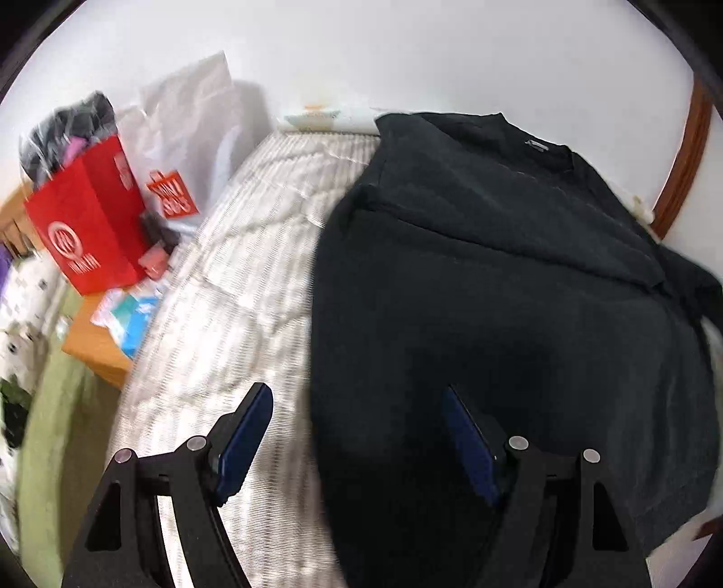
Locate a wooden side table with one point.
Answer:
(95, 344)

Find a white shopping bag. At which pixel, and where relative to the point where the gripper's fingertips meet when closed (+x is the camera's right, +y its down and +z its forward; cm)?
(189,135), offset (-23.9, -28.5, 15.5)

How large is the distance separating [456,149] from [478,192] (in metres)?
0.123

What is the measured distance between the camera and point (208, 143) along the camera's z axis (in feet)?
1.032

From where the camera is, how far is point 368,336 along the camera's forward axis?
158 mm

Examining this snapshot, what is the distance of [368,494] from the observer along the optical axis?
4.37 inches

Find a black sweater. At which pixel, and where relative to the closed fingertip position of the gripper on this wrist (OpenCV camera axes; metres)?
[505, 288], offset (0.107, -0.051, 0.051)

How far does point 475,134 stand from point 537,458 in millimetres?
427

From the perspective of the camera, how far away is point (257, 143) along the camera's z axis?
1.313ft

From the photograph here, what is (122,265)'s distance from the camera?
1.131 ft

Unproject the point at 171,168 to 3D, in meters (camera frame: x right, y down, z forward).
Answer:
(-0.271, -0.208, 0.301)

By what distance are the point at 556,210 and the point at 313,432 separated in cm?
34.1

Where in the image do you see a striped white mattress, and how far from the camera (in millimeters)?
(253, 253), 206 millimeters

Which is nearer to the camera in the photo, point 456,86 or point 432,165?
point 432,165

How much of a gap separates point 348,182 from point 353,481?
26.8 cm

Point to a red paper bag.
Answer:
[90, 217]

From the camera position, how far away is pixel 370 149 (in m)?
0.338

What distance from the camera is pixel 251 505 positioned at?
106 mm

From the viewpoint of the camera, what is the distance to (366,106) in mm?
358

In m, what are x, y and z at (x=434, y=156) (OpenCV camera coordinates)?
(0.080, -0.160, 0.249)

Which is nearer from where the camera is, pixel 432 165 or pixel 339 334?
pixel 339 334
